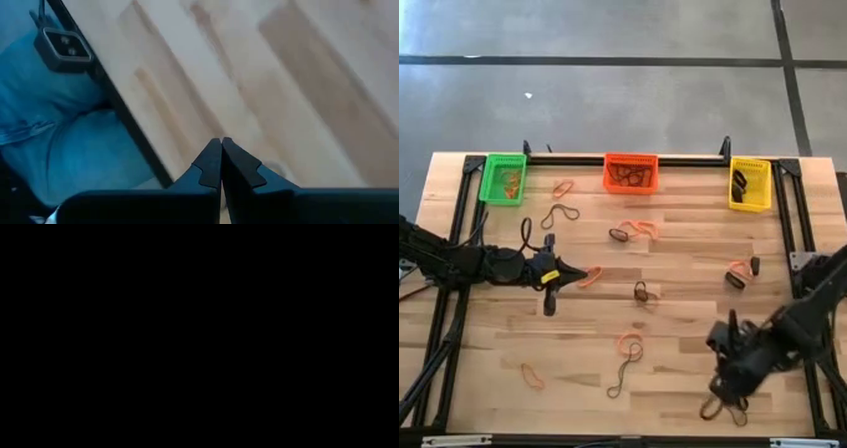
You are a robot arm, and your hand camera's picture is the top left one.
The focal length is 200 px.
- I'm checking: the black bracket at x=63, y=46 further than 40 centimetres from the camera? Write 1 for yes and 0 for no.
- 0
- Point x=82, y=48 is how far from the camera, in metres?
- Approximately 0.257 metres
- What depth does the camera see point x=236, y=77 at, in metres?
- Approximately 0.212 metres
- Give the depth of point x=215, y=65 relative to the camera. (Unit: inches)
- Approximately 8.6 inches
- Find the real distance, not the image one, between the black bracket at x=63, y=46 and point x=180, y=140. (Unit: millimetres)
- Approximately 179 millimetres
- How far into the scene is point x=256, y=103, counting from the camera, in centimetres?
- Approximately 20.9 centimetres
